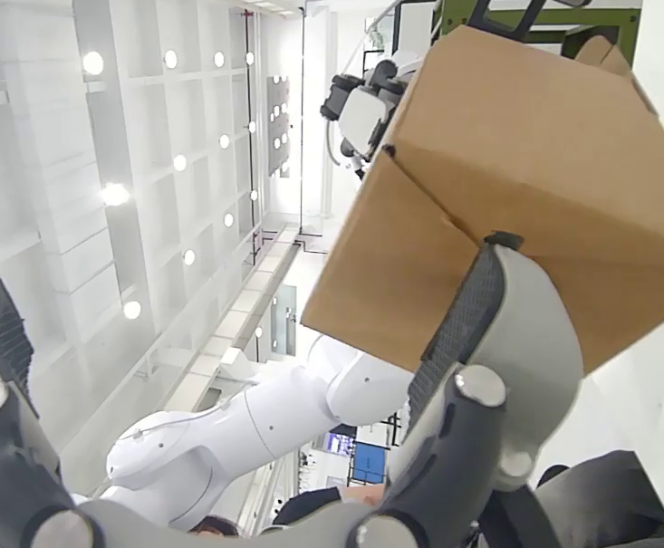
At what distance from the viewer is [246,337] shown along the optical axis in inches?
254.94

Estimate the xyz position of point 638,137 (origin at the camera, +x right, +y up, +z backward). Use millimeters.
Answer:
(89, 40, -135)

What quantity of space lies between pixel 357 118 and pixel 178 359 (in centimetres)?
606.6

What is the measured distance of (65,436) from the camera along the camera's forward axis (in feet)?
14.380

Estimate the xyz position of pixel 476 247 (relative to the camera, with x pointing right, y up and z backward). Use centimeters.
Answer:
(3.7, 0.8, -12.1)

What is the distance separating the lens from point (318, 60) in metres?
5.999

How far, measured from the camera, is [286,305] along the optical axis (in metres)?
6.880

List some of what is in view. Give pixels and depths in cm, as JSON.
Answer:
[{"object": "carton", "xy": [520, 187], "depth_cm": 10.7}]

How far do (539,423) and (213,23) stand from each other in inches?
266.23

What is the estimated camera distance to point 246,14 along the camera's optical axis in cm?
621.1

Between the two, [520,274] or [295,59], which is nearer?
[520,274]

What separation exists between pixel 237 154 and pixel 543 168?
6882mm

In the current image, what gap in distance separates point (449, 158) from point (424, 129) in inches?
0.44

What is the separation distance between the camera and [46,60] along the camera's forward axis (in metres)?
3.659

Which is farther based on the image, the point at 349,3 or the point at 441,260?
the point at 349,3

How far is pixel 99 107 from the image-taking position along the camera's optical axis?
4381 mm

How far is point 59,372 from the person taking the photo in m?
4.253

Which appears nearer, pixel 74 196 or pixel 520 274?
pixel 520 274
